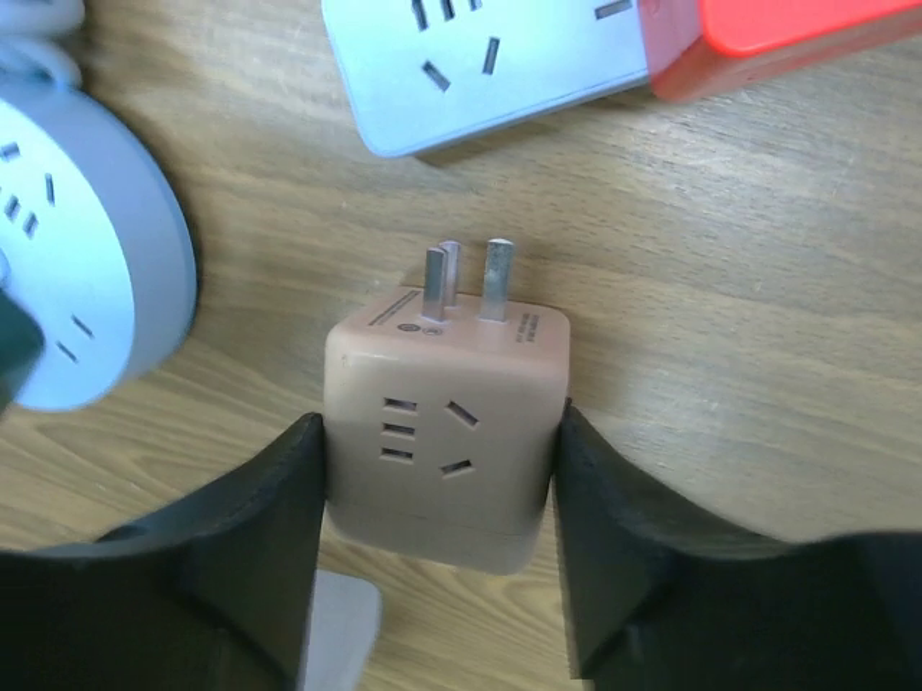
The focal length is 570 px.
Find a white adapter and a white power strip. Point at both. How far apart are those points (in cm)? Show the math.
White adapter: pixel (447, 382), depth ≈ 11.9 cm
White power strip: pixel (440, 72), depth ≈ 13.3 cm
Difference across the image ≈ 7.2 cm
Depth difference = 13.3 - 11.9 = 1.4 cm
Distance = sqrt(difference across the image^2 + depth difference^2) = sqrt(7.2^2 + 1.4^2) = 7.3 cm
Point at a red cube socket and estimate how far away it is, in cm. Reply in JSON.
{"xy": [709, 46], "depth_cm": 7.4}
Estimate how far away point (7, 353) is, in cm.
16.1
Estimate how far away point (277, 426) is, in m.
0.20
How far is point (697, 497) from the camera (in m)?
0.18
